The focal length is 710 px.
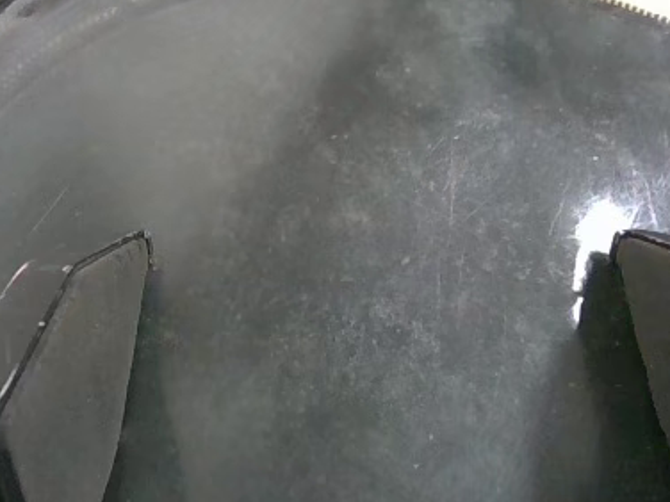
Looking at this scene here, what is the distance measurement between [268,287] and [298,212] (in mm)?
14

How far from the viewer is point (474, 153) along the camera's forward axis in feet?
0.382

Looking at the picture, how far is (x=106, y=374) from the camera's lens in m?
0.084

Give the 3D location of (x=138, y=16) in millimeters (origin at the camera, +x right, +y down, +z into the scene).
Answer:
(-40, -47, 137)

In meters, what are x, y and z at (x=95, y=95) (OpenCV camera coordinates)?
(-0.045, -0.029, 0.129)

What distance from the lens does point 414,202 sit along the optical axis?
0.113 metres

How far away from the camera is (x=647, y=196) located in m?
0.110

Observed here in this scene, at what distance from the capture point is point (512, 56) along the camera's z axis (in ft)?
0.411

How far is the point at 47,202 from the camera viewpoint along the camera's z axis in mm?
118

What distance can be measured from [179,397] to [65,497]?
1.22 inches

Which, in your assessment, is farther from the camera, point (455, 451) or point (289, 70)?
point (289, 70)

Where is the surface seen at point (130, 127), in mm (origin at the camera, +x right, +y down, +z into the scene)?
(-37, -22, 124)

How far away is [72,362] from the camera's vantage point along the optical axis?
73 millimetres

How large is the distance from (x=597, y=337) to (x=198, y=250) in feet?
0.199

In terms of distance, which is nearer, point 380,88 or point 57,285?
point 57,285

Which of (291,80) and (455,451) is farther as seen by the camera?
(291,80)

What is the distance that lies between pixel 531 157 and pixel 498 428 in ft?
0.147

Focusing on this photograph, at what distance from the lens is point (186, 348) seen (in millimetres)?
104

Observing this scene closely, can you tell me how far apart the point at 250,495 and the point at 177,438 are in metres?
0.013

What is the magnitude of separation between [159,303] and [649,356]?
6.9cm

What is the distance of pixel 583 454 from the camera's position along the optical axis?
0.310ft
